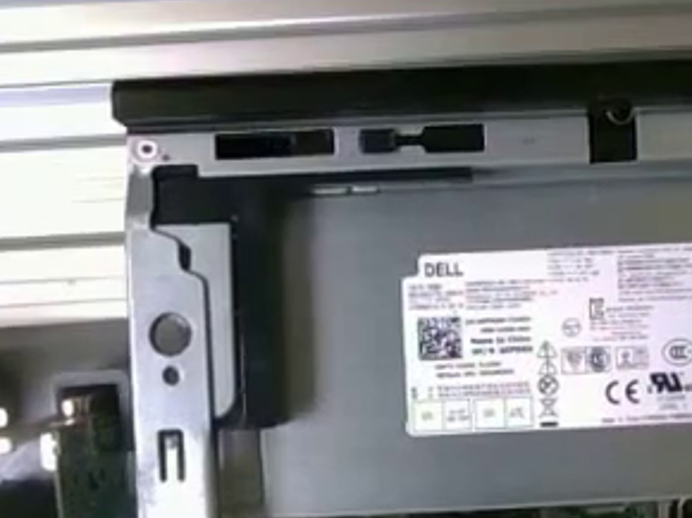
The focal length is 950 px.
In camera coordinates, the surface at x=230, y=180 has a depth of 22 cm.
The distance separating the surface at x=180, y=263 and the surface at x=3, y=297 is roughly 20 cm.
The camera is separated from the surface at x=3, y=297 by 39 cm.
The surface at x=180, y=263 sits 21 cm from the camera.
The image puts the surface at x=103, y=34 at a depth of 40 cm.
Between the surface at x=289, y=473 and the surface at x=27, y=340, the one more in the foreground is the surface at x=289, y=473.
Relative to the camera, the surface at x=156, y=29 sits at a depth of 40 cm.
